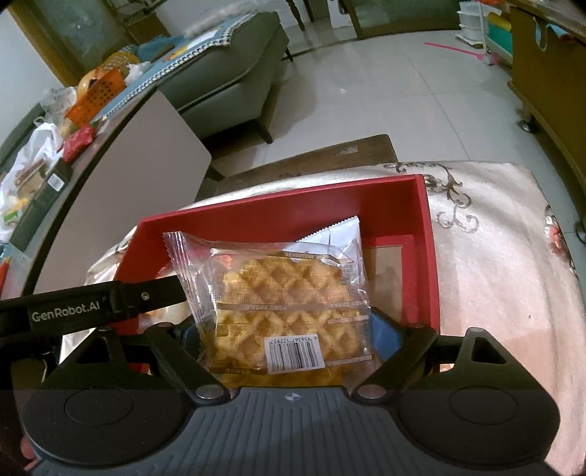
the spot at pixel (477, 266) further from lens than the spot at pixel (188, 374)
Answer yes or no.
Yes.
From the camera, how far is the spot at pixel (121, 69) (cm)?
77.6 centimeters.
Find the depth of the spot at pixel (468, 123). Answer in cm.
60.1 centimeters.
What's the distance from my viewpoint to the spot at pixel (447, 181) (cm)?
23.2 centimeters.
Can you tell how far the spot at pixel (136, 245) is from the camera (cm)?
26.3 centimeters.
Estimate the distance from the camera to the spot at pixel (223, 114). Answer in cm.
73.6 centimeters.
